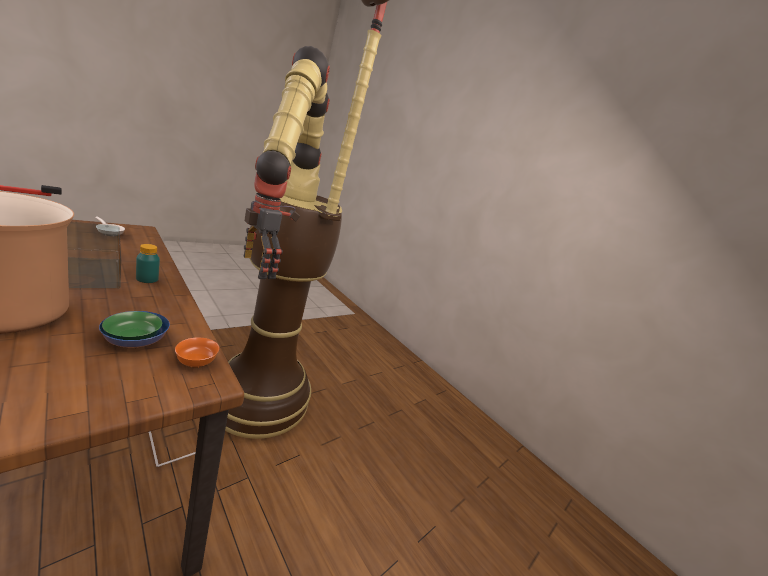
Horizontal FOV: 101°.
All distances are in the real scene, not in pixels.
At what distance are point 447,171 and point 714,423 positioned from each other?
2.212 metres

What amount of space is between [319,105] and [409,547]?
1.851 metres

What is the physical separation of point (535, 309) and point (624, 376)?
0.598 metres

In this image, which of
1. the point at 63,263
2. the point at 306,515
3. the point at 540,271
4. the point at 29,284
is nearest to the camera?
the point at 29,284

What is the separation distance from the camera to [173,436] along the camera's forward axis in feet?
4.998

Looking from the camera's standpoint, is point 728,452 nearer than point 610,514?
Yes

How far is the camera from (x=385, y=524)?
1.449 m

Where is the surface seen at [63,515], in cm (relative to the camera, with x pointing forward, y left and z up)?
(113.8, 114.6, -81.3)

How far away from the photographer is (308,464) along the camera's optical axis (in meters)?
1.602

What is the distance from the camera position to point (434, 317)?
8.991 ft

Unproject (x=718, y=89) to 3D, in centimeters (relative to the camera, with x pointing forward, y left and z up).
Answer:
(150.7, -158.4, 94.0)

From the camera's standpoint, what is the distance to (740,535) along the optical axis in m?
1.499

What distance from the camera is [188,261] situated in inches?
126.69

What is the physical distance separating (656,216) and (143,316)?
2.311 meters

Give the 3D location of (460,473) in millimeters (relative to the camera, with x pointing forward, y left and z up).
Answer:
(1838, -442, -1071)

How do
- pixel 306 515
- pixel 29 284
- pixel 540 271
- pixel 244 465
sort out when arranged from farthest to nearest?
pixel 540 271
pixel 244 465
pixel 306 515
pixel 29 284

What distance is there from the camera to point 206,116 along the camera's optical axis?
3235 millimetres

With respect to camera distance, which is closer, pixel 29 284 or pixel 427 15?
pixel 29 284

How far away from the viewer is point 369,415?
80.23 inches

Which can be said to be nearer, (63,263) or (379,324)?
(63,263)

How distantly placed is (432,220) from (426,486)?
1942mm

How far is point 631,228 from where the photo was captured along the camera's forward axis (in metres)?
1.757

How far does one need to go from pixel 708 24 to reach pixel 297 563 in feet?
9.845
